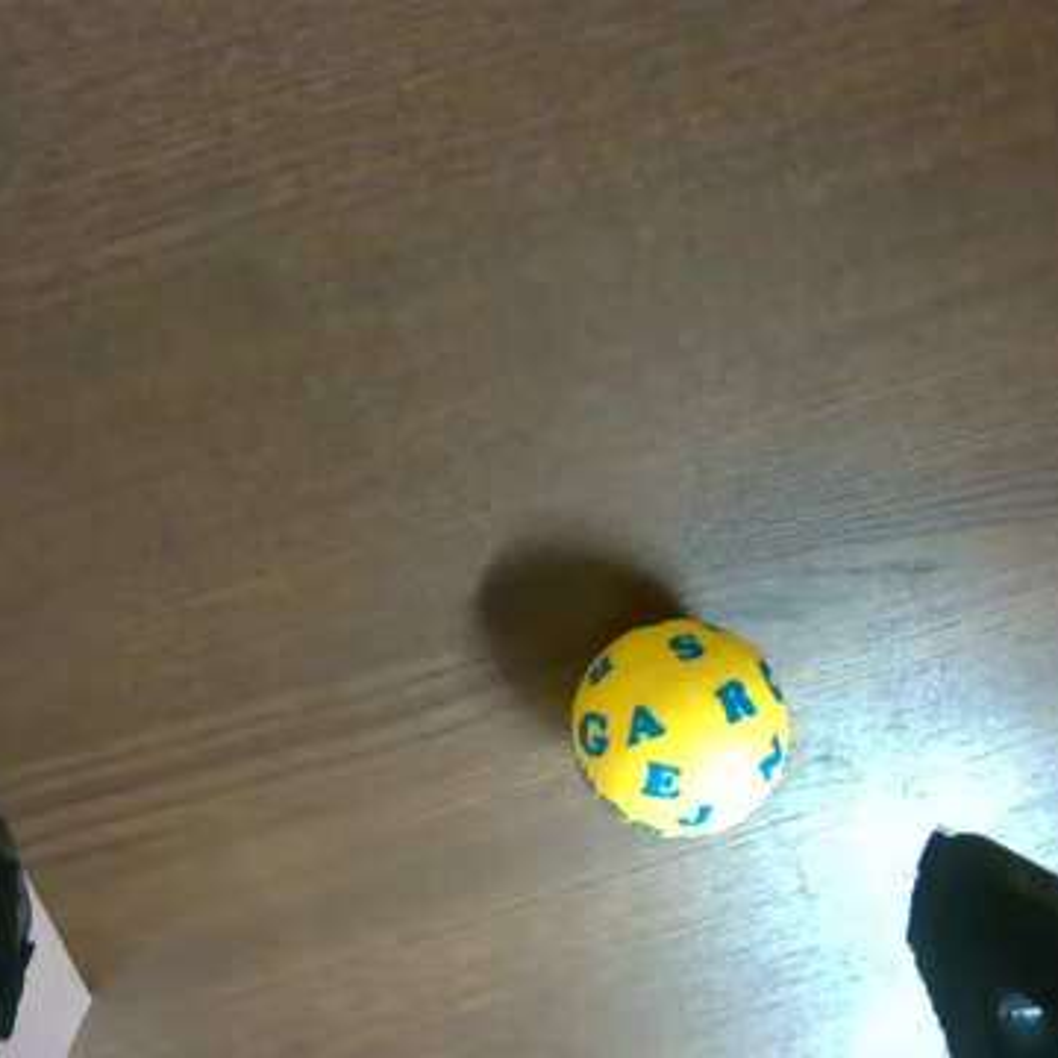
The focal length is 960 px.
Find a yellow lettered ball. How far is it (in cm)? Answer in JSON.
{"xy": [683, 718], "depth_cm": 26.6}
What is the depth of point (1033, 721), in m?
0.346
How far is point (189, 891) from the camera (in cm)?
32.2
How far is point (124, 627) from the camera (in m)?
0.306
